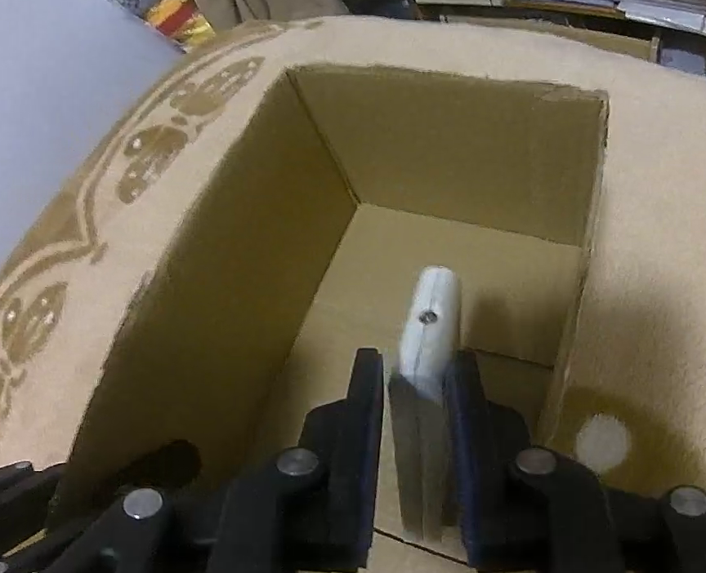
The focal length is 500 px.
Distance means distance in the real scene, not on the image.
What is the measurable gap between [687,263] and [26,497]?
0.326m

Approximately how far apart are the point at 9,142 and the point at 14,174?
80mm

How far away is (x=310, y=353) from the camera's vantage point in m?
0.267

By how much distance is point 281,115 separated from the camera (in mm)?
218

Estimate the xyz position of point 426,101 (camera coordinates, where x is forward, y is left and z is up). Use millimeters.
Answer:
(195, -29, 76)

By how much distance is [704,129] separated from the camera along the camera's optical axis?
0.255 meters

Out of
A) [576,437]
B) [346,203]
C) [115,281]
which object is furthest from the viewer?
[115,281]

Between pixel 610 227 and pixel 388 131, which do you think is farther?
pixel 610 227

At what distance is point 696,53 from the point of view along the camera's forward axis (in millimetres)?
761

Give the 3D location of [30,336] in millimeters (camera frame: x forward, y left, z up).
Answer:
(374, 282, -50)

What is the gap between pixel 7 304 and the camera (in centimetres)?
42.0

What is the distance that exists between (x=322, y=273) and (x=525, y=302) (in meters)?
0.113

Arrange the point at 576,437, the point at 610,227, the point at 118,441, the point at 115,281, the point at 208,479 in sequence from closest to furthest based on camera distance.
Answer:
1. the point at 118,441
2. the point at 576,437
3. the point at 208,479
4. the point at 610,227
5. the point at 115,281

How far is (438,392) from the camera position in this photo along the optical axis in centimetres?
11.8

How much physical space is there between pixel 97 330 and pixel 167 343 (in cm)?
18.1

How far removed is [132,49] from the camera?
3.587 ft

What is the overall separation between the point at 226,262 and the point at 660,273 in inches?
8.41

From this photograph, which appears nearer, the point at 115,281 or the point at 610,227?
the point at 610,227

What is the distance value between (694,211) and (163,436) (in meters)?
0.294

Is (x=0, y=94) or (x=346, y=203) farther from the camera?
(x=0, y=94)

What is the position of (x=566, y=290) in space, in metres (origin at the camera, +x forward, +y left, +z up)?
(0.234, -0.105, -0.003)

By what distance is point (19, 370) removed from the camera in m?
0.359

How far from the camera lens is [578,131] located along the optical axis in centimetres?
16.8
